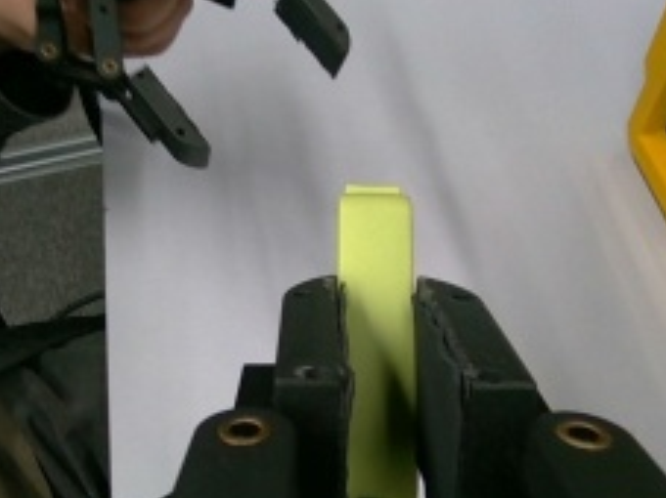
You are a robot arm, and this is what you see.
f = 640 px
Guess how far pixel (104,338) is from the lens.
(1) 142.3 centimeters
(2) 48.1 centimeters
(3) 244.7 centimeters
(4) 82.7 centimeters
(2)

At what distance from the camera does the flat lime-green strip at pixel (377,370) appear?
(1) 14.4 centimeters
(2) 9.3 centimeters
(2)

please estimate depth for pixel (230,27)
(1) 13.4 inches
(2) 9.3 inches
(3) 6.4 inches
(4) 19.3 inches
(4)

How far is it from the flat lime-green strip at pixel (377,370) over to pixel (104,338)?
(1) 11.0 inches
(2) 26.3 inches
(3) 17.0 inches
(3)

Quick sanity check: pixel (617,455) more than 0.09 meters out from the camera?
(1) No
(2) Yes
(1)

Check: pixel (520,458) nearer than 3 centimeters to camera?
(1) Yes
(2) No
(2)

